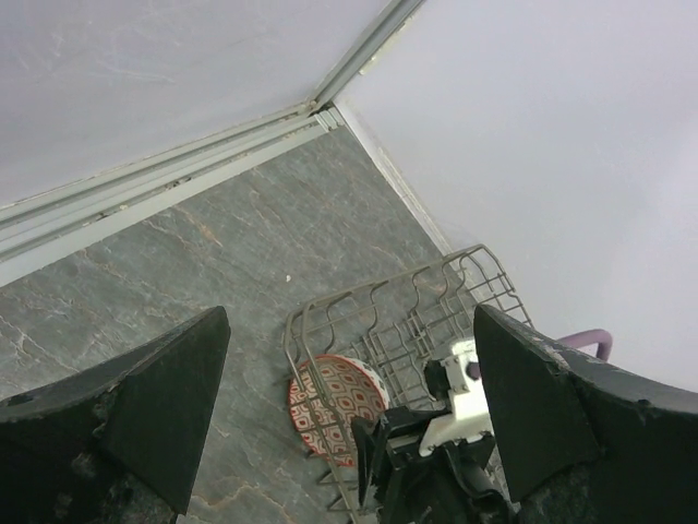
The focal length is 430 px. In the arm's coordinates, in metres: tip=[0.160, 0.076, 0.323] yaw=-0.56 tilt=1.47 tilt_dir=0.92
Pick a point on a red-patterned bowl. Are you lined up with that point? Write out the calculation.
Red-patterned bowl: pixel (357, 390)
Spot straight below the gripper: (113, 438)
Gap right in the image ≈ 0.191 m
Gap up in the image ≈ 0.053 m
Image right, in the arm's axes = (cos(yaw), sin(yaw)) = (cos(-0.56), sin(-0.56)) = (0.847, -0.531)
Image up, in the arm's axes = (-sin(yaw), cos(yaw)) = (0.531, 0.847)
Move = gap right × image right + gap up × image up = 0.191 × (0.847, -0.531) + 0.053 × (0.531, 0.847) = (0.190, -0.057) m
Goal = tip + move = (0.160, 0.076) + (0.190, -0.057) = (0.350, 0.019) m
Length of the move = √(0.190² + (-0.057)²) = 0.198 m
Lined up (within 0.02 m)? 0.198 ≥ 0.02, so no
